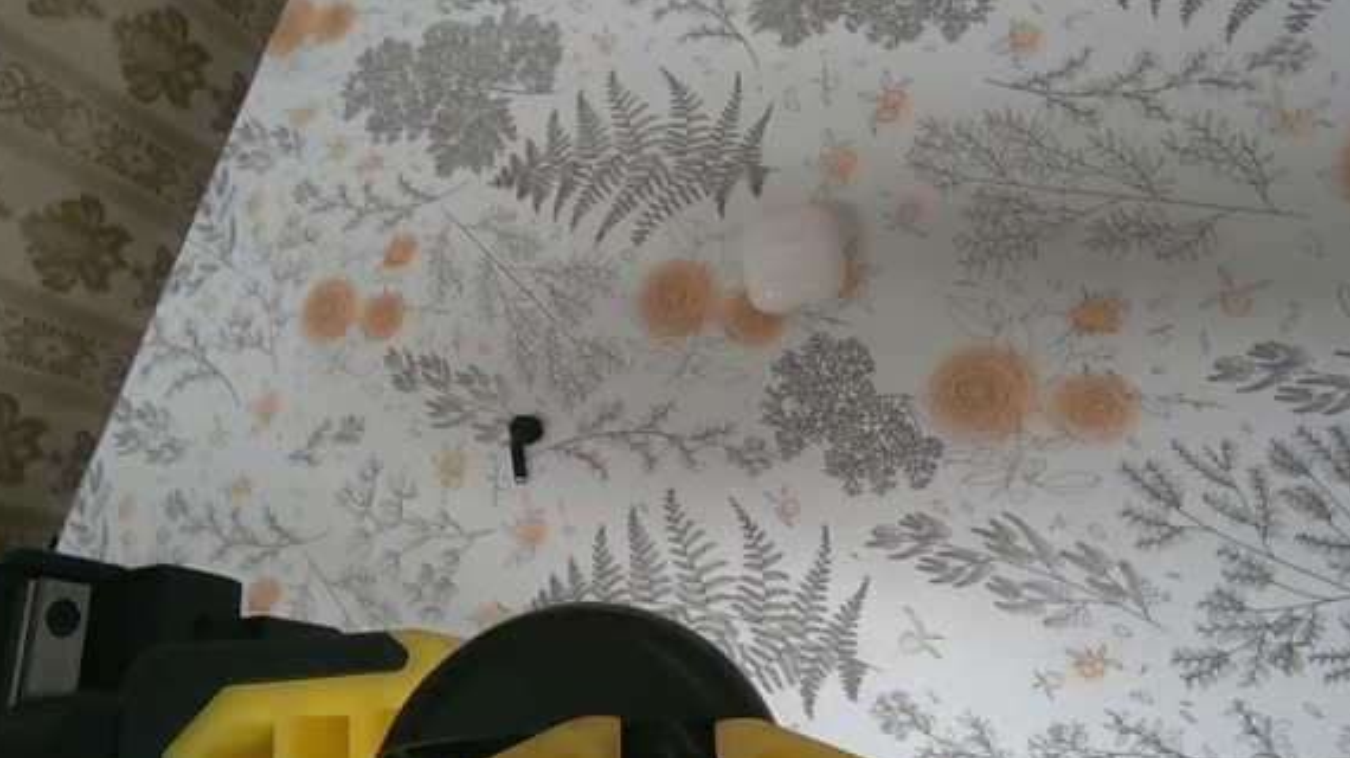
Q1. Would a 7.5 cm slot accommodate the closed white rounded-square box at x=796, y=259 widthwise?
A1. yes

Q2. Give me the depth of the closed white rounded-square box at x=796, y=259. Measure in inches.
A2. 15.8

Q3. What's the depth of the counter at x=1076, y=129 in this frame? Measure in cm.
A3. 38.9

